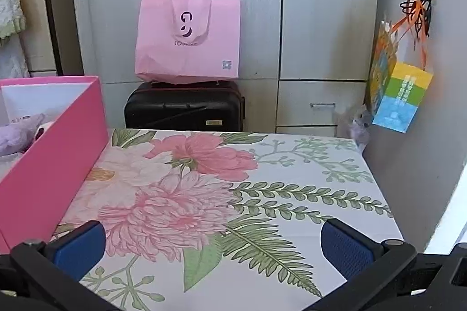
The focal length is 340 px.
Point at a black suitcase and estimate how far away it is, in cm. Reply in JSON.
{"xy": [158, 105], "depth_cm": 97.9}
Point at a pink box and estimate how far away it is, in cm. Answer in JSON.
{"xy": [27, 205], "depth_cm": 30.1}
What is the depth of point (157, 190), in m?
0.422
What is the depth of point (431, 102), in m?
0.701
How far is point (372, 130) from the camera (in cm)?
112.7
